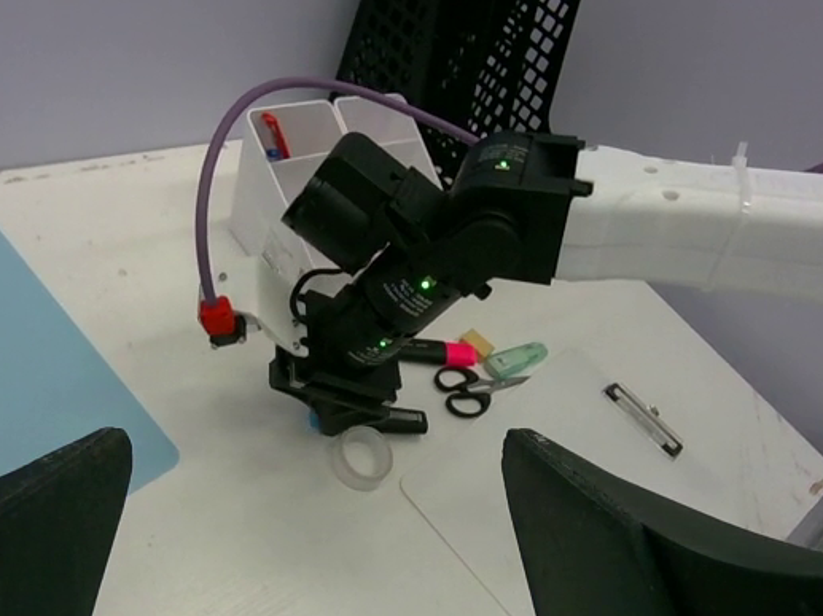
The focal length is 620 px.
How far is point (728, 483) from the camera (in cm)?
65.1
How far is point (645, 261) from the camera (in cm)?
31.5
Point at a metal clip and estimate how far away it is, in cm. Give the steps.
Pixel: (647, 417)
Opposite edges: (613, 384), (681, 450)
Size in pixels = √((681 − 613)² + (450 − 384)²) = 95 px
Real size ≈ 9.6 cm
Depth = focal length × real size ÷ size in pixels = 620 × 9.6 ÷ 95 = 62.7 cm
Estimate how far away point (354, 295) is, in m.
0.404
